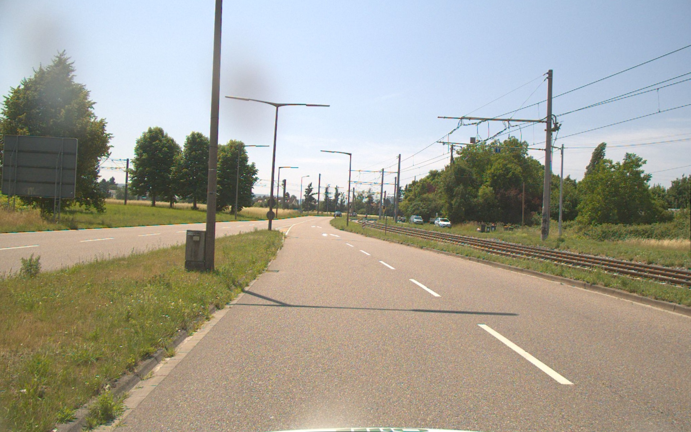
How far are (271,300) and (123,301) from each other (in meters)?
2.98

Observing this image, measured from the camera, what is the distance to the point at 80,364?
5.02 metres

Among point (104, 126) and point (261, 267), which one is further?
point (104, 126)

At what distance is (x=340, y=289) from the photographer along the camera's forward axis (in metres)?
11.9

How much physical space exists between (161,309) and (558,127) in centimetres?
3356

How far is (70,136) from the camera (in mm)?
34795

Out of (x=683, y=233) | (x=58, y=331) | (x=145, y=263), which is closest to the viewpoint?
(x=58, y=331)

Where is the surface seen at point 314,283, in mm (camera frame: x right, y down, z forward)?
(-818, 1505, 12900)

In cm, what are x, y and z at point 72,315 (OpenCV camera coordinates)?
(-318, 113, 664)

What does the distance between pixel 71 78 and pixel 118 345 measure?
34.6 meters

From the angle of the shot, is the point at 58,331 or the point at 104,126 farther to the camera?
the point at 104,126

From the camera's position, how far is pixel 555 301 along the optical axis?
10900mm

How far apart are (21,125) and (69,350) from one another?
113 ft

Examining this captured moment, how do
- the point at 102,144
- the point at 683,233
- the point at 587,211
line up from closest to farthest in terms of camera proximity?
the point at 102,144
the point at 683,233
the point at 587,211

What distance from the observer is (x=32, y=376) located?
4340 mm

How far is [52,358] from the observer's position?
4952 millimetres

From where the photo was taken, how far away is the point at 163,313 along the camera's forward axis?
7.45 meters

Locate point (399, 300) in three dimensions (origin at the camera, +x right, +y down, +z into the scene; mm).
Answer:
(869, 1513, 10469)

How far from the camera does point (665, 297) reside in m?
10.7

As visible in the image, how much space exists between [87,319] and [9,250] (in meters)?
13.1

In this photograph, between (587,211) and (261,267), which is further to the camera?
(587,211)

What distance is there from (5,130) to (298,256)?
2312 centimetres

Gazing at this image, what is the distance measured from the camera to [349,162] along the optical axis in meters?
70.9
